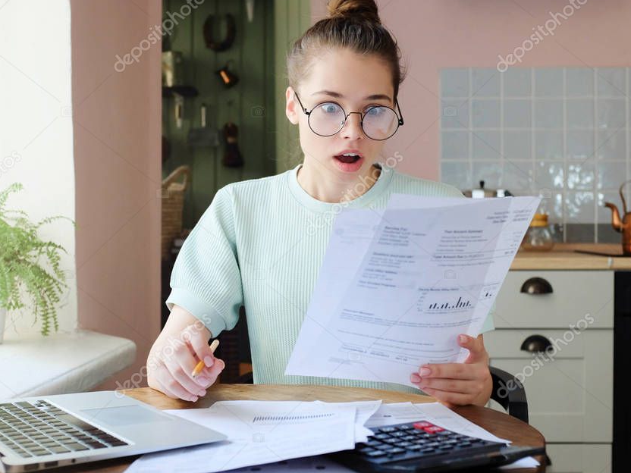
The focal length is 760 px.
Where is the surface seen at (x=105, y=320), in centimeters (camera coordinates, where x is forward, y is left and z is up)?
(210, 58, -23)

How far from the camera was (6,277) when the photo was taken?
1.57m

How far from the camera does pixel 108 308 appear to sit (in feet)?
6.95

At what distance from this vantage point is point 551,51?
309 centimetres

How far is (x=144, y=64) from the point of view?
8.19ft

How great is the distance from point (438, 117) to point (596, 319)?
1072mm

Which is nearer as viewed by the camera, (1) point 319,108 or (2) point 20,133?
(1) point 319,108

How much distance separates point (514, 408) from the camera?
1133mm

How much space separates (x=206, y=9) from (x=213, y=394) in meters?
4.16

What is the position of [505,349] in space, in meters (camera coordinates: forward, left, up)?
(2.54, -0.64, -0.38)

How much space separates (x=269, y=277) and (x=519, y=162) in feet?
6.40

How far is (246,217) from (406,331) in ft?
1.98

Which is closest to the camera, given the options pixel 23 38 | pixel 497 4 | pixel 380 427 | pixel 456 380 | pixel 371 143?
pixel 380 427

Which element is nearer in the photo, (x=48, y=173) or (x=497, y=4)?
(x=48, y=173)

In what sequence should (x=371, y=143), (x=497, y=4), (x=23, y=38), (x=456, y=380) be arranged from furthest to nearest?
(x=497, y=4) > (x=23, y=38) > (x=371, y=143) > (x=456, y=380)

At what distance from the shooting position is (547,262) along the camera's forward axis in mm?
2526

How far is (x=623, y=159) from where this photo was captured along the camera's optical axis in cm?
309

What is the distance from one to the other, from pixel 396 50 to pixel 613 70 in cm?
197

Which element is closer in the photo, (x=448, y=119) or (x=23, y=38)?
(x=23, y=38)

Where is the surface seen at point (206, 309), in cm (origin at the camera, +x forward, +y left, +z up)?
(132, 19, -13)

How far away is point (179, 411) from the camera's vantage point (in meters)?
0.99

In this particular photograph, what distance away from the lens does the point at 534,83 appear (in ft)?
10.2

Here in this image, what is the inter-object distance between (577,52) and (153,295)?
1.95 meters
